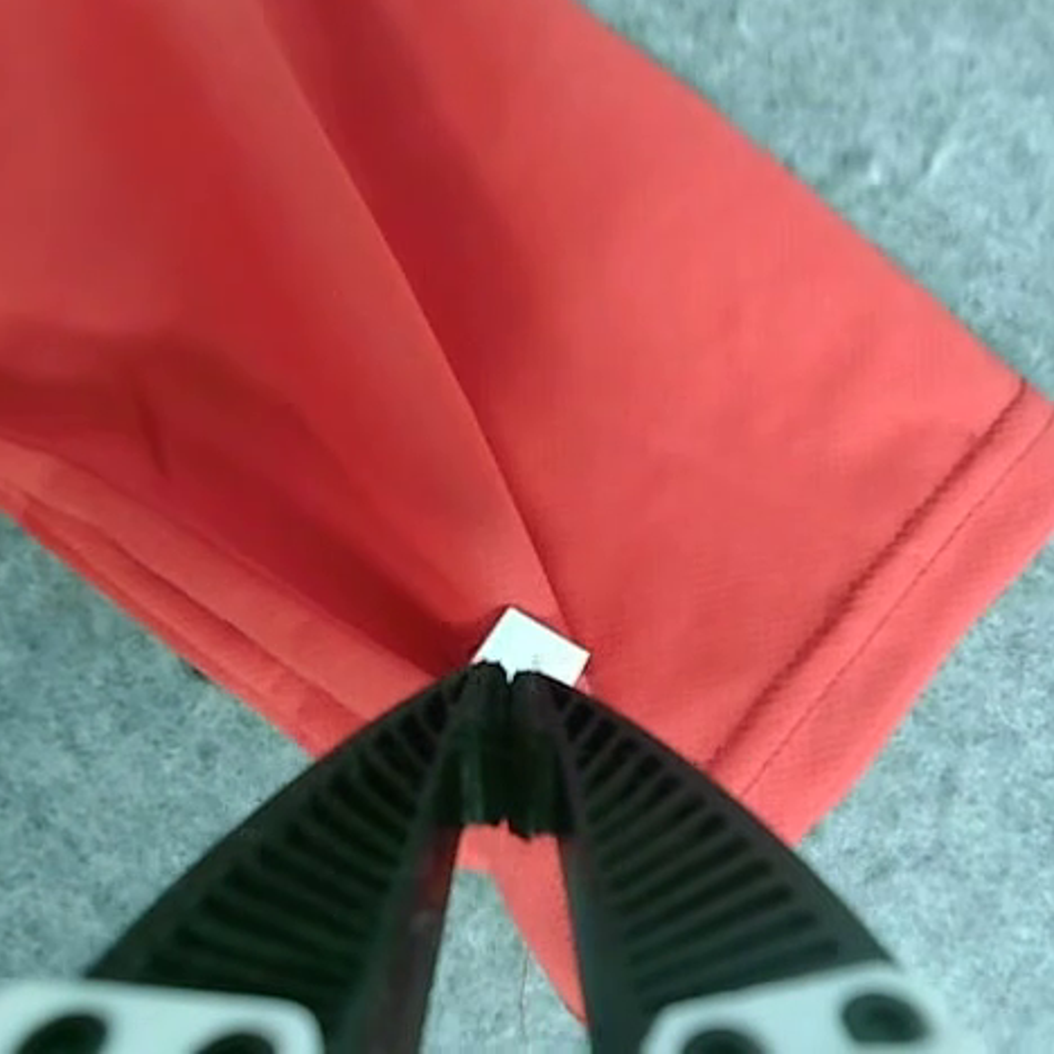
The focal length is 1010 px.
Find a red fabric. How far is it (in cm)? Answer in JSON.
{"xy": [347, 305], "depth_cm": 16.4}
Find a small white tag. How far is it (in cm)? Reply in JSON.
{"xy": [519, 642], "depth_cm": 16.4}
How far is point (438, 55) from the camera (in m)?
0.179
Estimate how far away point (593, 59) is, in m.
0.181
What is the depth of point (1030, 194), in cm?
19.0
